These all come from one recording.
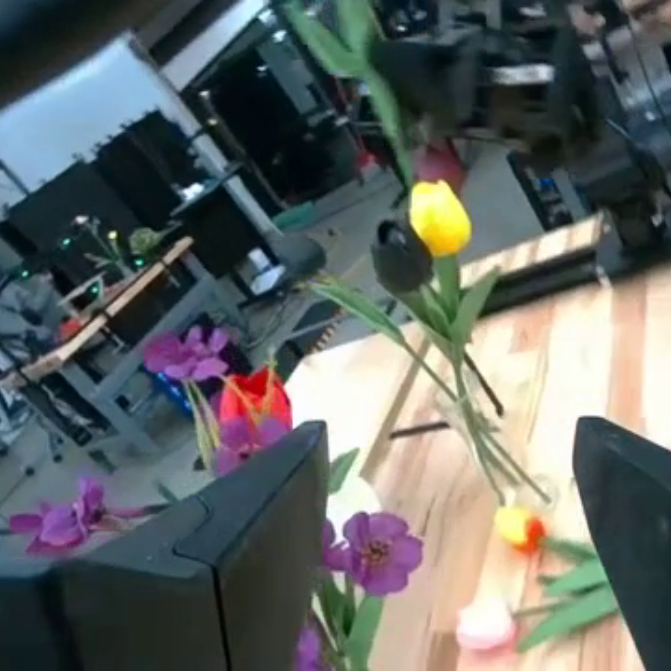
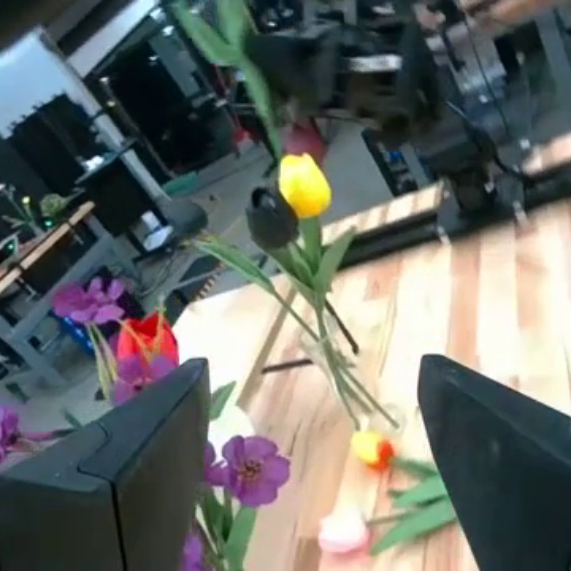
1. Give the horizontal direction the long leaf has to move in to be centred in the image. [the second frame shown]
Left.
